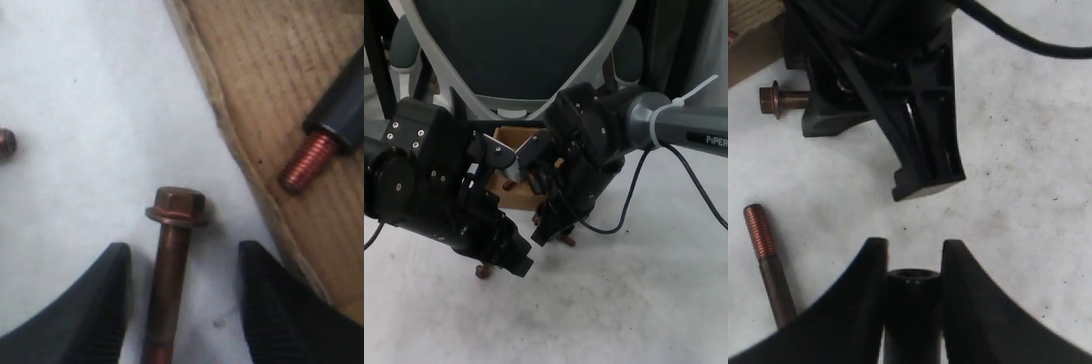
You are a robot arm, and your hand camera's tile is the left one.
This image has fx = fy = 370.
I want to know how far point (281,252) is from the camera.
12.4 centimetres
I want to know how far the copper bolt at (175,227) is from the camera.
11.1 centimetres
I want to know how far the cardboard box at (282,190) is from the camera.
12.3 centimetres
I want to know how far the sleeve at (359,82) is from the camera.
10.8 centimetres
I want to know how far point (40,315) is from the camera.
7.7 centimetres
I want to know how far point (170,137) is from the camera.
12.3 centimetres
